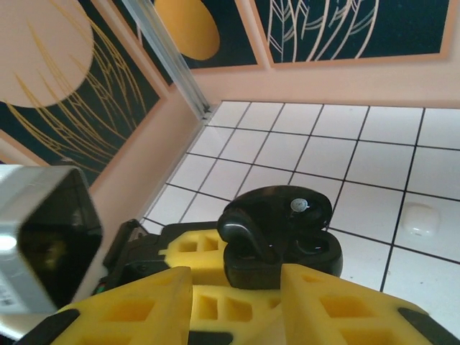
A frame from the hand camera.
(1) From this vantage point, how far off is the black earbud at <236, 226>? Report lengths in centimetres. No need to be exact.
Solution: 12 centimetres.
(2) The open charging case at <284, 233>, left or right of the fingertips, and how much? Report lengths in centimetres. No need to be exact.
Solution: Right: 2 centimetres.
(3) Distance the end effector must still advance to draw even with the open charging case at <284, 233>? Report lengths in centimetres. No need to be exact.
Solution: 3 centimetres.
